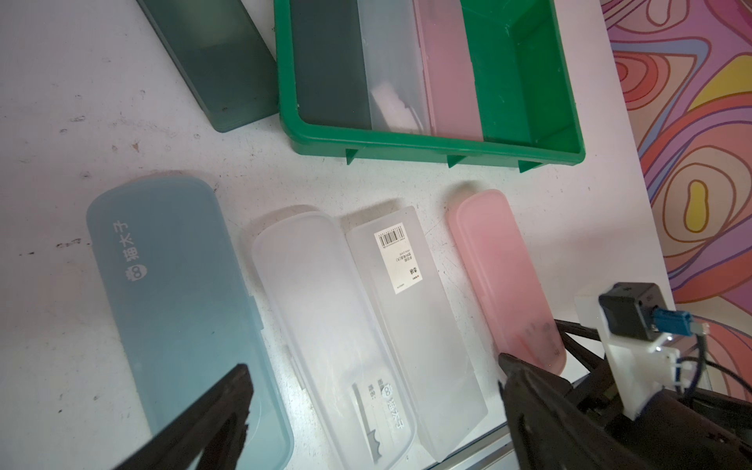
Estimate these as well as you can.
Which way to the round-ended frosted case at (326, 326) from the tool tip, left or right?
left
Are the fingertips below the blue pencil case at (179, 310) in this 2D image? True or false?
true
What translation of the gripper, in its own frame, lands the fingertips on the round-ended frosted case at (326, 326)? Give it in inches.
left 1.7 in, then down 3.0 in, then forward 3.9 in
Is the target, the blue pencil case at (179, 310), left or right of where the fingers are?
left
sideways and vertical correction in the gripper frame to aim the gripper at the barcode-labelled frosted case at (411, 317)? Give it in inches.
right 1.3 in, then down 3.5 in
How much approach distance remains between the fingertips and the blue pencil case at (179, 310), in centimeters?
7.3 cm
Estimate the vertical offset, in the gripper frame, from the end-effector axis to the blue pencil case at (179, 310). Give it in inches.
down 1.4 in
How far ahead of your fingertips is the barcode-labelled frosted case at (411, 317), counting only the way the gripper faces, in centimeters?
12.1 cm
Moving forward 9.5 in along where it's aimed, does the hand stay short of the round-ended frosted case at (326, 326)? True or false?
false
